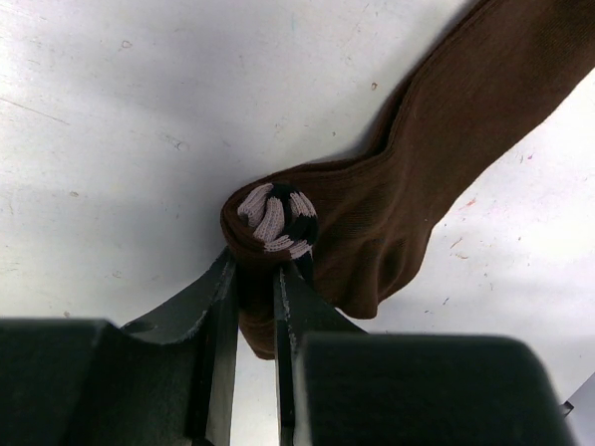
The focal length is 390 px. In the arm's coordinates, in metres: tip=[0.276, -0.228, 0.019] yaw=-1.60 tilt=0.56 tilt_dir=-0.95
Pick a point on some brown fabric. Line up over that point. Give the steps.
Brown fabric: pixel (516, 57)
Where the gripper would land: (259, 255)
Offset right in the picture ≈ 0.122 m
Offset up in the picture ≈ 0.063 m
Picture right, in the arm's axes = (cos(yaw), sin(yaw)) = (cos(-1.60), sin(-1.60)) = (-0.029, -1.000)
Picture up, in the arm's axes = (-sin(yaw), cos(yaw)) = (1.000, -0.029)
Move = offset right × picture right + offset up × picture up = 0.122 × (-0.029, -1.000) + 0.063 × (1.000, -0.029) = (0.059, -0.124) m
Goal = tip + move = (0.276, -0.228) + (0.059, -0.124) = (0.335, -0.352) m
Distance to move = √(0.059² + (-0.124)²) = 0.137 m
Lined up before moving (within 0.02 m)? 0.137 ≥ 0.02, so no
